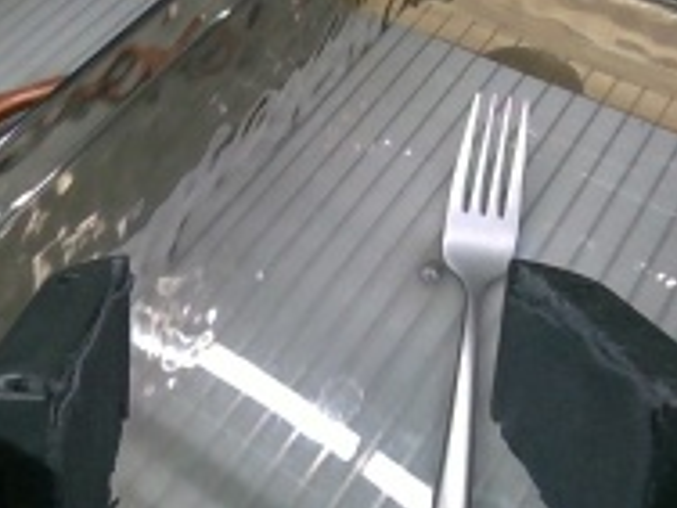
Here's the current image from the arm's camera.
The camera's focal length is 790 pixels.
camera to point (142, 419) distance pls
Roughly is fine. Point (142, 419) sits about 23 cm away.
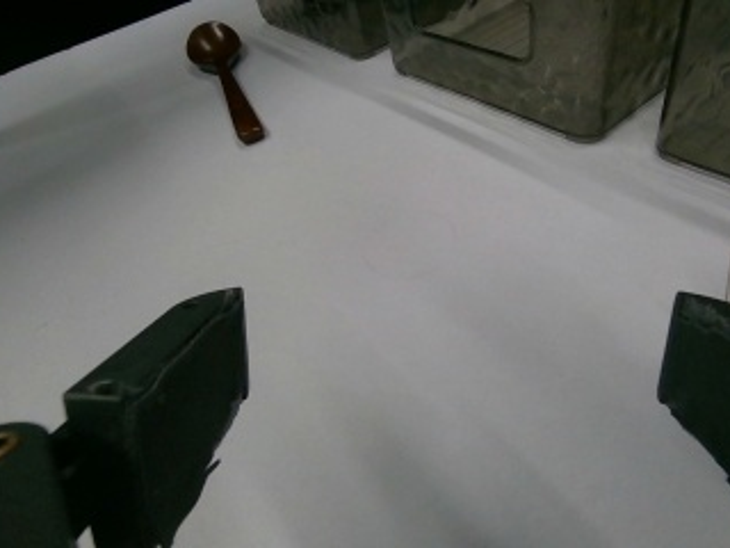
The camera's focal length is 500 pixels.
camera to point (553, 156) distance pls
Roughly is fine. Point (553, 156) sits about 22 cm away.
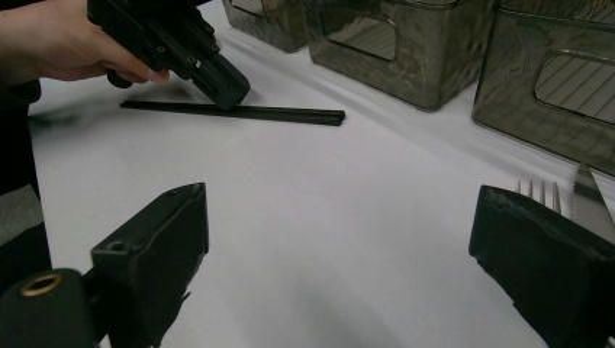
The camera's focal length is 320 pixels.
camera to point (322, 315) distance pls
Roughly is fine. Point (322, 315) sits about 15 cm away.
